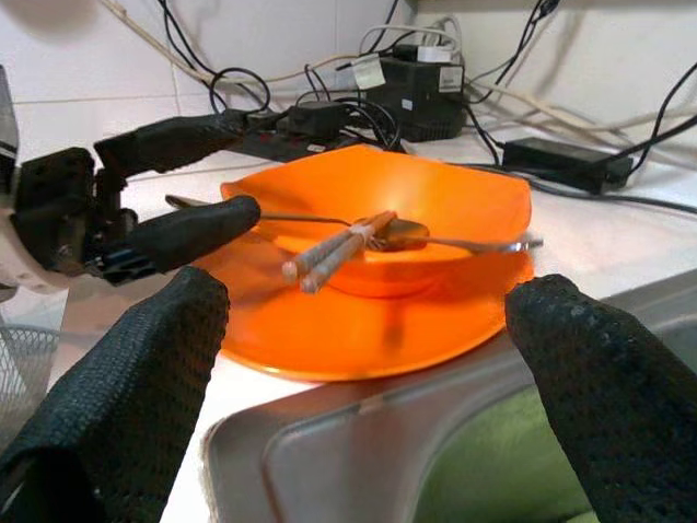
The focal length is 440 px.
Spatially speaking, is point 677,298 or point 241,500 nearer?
point 241,500

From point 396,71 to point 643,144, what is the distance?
366 millimetres

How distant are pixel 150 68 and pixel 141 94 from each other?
4.3 cm

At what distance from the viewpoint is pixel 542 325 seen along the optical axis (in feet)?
0.286

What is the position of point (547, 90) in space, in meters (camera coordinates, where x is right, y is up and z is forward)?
(0.262, 0.226, 0.573)

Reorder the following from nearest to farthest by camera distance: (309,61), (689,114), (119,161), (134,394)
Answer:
1. (134,394)
2. (119,161)
3. (689,114)
4. (309,61)

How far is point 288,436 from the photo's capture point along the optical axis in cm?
19.1

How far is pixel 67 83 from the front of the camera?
63.7cm

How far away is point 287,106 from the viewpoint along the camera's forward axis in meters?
0.769

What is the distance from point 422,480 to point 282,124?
0.478 meters

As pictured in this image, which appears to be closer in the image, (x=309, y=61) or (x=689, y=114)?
(x=689, y=114)

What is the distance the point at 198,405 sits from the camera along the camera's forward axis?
0.082 m

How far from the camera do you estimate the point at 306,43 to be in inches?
29.42

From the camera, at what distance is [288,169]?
343 mm

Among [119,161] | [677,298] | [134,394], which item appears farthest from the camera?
[677,298]

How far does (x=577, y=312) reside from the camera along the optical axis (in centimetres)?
7.9

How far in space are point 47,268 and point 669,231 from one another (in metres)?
0.464

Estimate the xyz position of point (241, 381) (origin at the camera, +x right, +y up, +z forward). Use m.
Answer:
(-0.055, -0.061, 0.222)

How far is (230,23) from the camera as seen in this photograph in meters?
0.685

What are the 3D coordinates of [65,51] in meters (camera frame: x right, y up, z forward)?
(-0.406, 0.300, 0.619)

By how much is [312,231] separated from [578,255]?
21.3 centimetres

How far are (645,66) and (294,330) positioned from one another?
469mm

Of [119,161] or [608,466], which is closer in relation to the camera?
[608,466]
